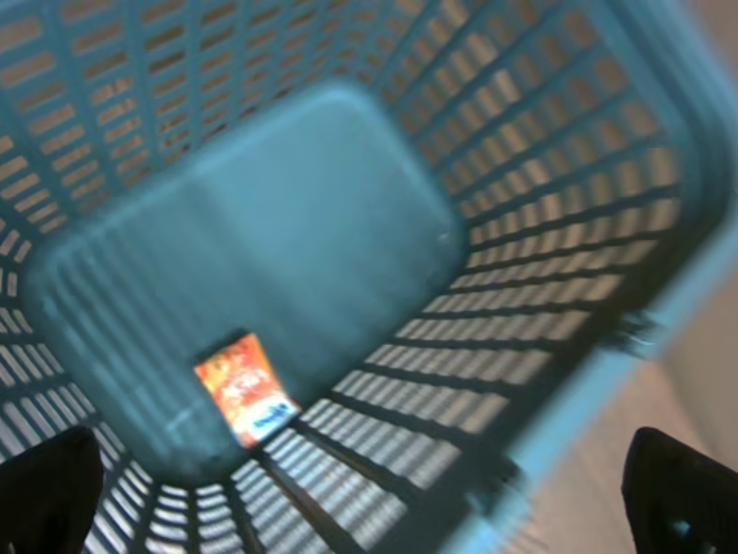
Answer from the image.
On which side, left or right, of the fingers is the basket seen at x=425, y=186?
right

Please estimate the fingertips' distance from the orange packet. Use centimetres. Leave out the unit.
30.2

